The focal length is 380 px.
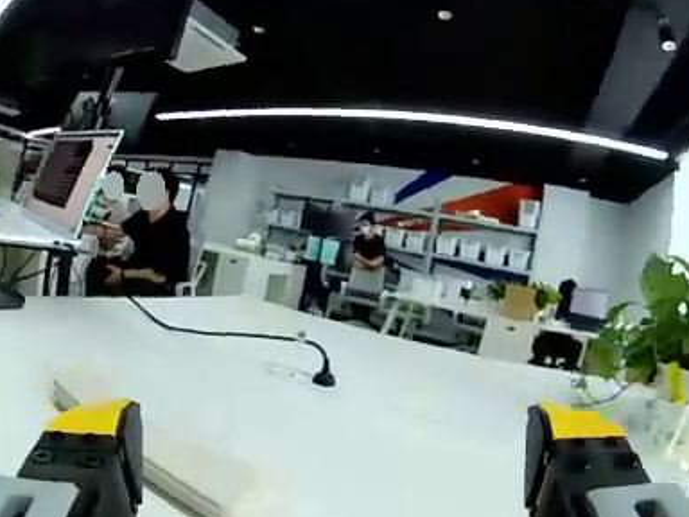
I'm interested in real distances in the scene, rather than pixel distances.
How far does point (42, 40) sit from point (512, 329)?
3047 millimetres

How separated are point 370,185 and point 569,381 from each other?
15.685 ft

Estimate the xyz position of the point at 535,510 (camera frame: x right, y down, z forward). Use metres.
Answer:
(0.050, 0.067, 0.073)

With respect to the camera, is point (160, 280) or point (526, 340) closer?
point (160, 280)

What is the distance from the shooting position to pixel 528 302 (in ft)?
8.707

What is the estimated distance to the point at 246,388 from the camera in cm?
49.5

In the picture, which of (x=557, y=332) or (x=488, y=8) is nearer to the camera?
(x=488, y=8)

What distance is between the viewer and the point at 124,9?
581 millimetres

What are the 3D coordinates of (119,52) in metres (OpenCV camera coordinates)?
(-0.461, -0.414, 0.588)

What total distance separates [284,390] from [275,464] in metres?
0.201

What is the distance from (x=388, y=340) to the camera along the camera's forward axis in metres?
1.072

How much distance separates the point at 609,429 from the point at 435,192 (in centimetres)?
532.2

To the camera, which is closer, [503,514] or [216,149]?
[503,514]

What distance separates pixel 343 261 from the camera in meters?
4.265

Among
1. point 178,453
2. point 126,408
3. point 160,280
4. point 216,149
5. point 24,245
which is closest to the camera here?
point 126,408

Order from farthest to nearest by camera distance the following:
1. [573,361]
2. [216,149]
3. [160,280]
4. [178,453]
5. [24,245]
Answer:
[216,149]
[573,361]
[160,280]
[24,245]
[178,453]

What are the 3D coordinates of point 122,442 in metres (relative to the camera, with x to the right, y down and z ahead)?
(-0.061, 0.052, 0.083)

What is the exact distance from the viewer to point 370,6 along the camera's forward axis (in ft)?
7.966

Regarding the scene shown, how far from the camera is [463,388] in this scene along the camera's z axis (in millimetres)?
699

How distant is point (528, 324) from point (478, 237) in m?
2.405

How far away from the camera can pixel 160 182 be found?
2.077 metres

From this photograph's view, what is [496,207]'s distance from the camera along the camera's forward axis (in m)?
4.838

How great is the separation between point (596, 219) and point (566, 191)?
1.920ft
